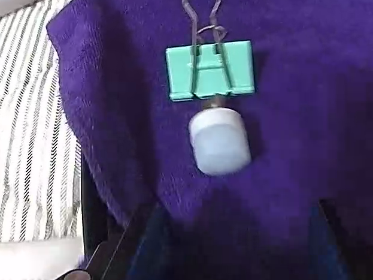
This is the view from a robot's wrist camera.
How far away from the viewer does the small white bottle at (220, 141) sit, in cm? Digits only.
15.3

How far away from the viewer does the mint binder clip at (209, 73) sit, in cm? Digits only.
18.2

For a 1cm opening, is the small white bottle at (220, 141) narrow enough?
no

